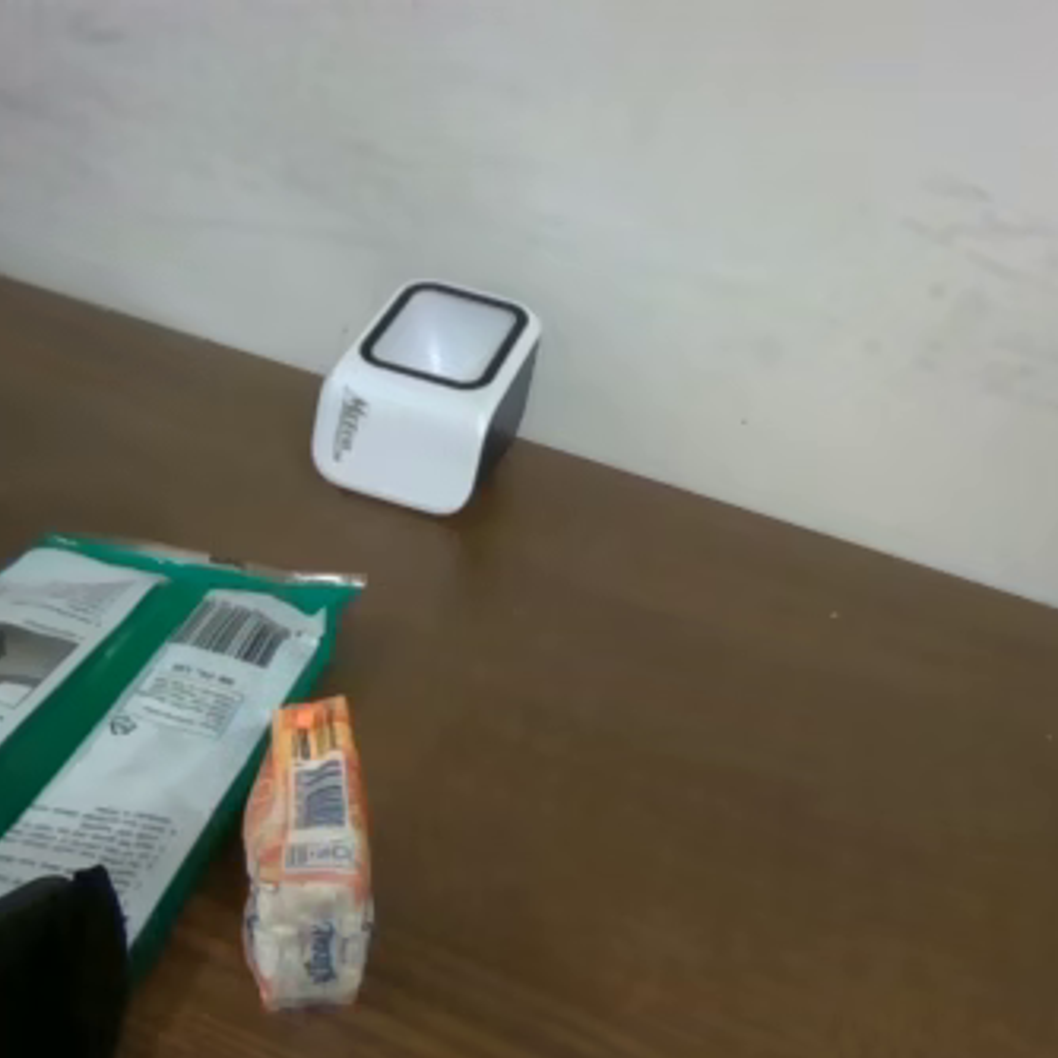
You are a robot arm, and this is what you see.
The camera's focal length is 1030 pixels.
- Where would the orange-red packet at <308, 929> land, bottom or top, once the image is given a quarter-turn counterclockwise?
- Bottom.
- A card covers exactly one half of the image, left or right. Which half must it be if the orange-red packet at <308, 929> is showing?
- Right.
